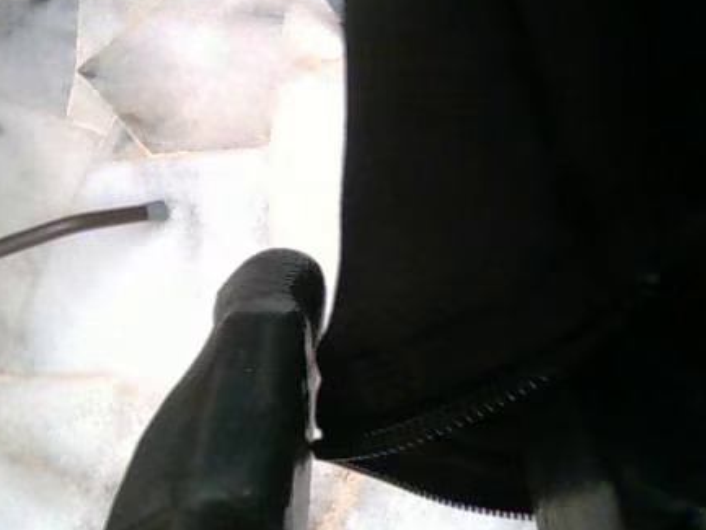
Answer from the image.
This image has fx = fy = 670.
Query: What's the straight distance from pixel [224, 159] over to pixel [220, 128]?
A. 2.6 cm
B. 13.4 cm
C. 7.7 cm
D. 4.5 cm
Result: D.
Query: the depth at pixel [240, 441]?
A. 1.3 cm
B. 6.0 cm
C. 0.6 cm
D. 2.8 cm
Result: B.
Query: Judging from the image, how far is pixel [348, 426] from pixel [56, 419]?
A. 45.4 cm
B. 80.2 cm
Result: B.
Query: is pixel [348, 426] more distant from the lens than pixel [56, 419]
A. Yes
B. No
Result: B.
